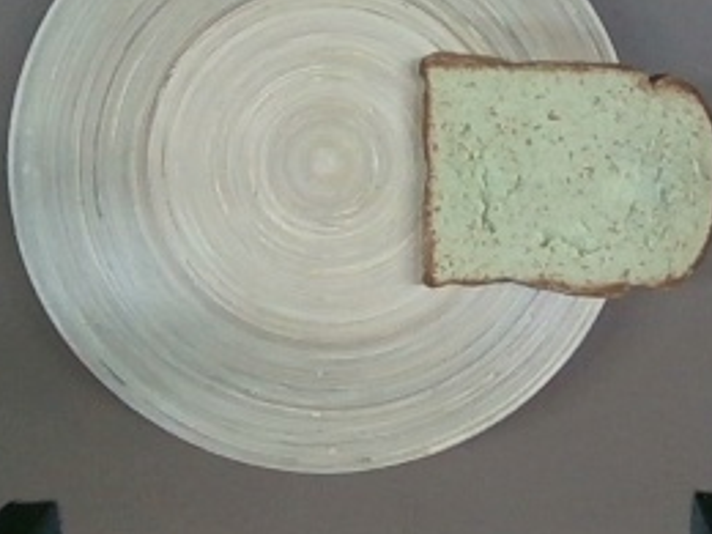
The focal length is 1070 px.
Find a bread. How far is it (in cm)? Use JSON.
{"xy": [570, 184], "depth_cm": 50.5}
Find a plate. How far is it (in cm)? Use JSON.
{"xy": [217, 97], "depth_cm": 53.6}
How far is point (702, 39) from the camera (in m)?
0.556
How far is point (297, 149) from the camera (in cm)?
54.3
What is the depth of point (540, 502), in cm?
57.8
